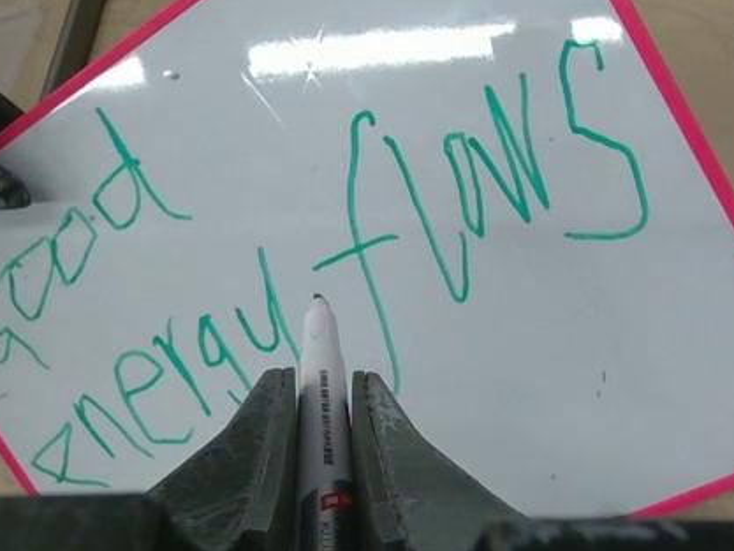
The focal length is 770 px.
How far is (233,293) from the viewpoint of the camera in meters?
0.33

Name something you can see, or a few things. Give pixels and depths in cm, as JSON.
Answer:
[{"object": "board", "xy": [634, 337], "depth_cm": 30.1}, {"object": "white marker", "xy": [317, 372], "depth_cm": 13.4}]

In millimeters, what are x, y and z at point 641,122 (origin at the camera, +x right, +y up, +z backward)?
(100, 56, -281)

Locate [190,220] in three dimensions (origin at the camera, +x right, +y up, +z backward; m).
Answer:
(-0.076, 0.023, -0.324)

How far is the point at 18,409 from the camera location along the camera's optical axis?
36.8 centimetres

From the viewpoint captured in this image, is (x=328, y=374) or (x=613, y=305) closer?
(x=328, y=374)

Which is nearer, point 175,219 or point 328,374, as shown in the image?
point 328,374

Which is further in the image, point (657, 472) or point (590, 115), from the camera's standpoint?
point (657, 472)

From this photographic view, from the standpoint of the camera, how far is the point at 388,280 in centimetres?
31.4

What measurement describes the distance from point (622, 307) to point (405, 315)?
0.09m

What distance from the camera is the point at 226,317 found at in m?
0.33

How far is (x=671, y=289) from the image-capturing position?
294 millimetres

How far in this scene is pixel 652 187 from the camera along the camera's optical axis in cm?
28.6

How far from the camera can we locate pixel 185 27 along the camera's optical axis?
30.1 centimetres

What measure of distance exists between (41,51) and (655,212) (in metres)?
0.54

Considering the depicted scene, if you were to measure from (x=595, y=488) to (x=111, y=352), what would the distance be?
0.722 feet

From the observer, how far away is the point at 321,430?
11.9 centimetres

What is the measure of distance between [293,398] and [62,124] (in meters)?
0.25
